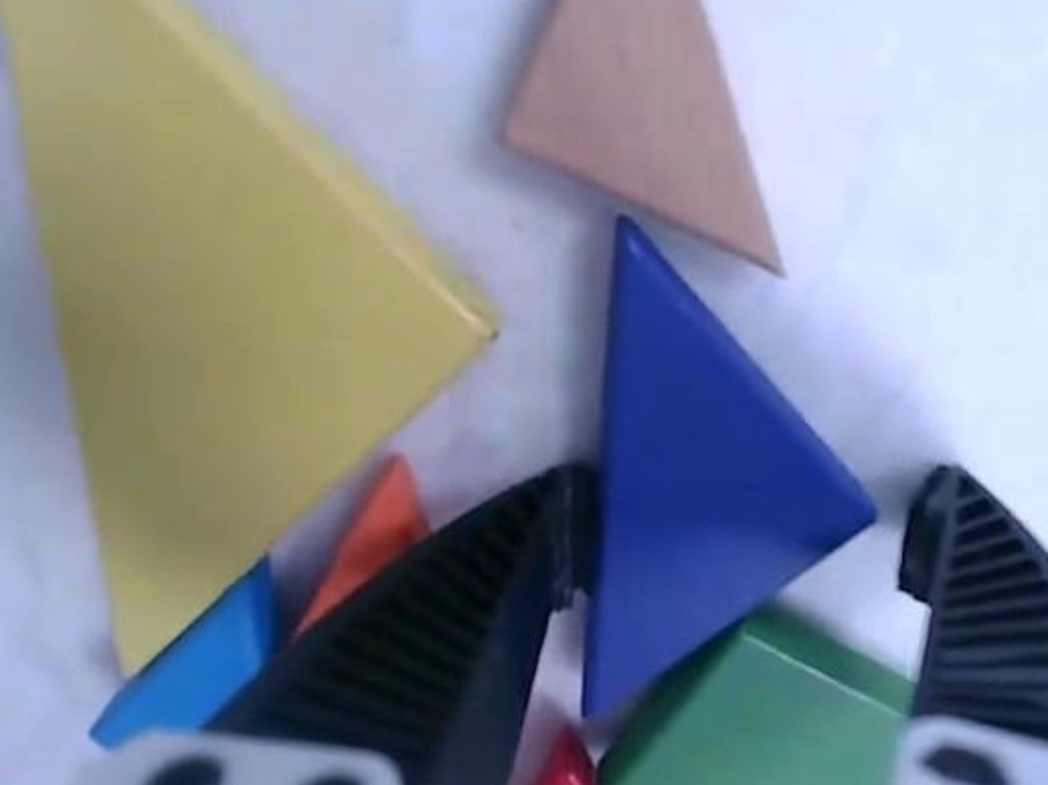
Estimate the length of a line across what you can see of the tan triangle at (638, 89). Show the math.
Real size ≈ 2.3 cm
Edges: (504, 131), (721, 64)
Apparent size = sqrt((721 - 504)^2 + (131 - 64)^2) = 227 px
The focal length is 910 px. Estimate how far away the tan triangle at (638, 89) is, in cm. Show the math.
Distance = focal length * real size / apparent size = 910 * 2.3 / 227 = 9.2 cm
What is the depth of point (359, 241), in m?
0.095
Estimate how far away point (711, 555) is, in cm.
11.1
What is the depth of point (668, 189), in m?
0.095
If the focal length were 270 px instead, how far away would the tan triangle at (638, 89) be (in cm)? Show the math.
Distance = focal length * real size / apparent size = 270 * 2.3 / 227 = 2.7 cm
